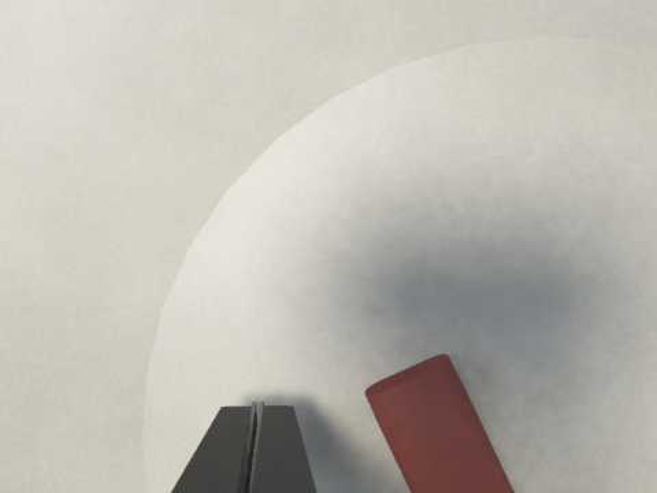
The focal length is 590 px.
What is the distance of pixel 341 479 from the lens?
113 millimetres

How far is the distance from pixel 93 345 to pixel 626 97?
0.350 ft

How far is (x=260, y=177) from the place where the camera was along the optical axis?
4.35 inches

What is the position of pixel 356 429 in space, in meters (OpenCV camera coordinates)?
(0.005, 0.034, 0.112)

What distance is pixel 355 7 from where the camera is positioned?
10.5 cm

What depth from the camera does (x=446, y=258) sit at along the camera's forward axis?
11.0 cm

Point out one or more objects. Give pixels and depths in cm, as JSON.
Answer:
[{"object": "USB stick", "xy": [435, 430], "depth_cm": 10.4}, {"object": "plate", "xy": [307, 237], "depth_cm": 11.1}]

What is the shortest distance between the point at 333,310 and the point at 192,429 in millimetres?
36

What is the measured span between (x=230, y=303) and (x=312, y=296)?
0.62 inches

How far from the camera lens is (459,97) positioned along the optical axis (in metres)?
0.11

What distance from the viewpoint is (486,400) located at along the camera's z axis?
0.11 metres

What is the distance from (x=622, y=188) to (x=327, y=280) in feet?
0.18

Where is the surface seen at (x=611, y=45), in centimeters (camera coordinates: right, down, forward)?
(5.0, -3.6, 10.7)

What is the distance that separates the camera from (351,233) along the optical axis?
11.0 centimetres

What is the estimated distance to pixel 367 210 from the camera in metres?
0.11
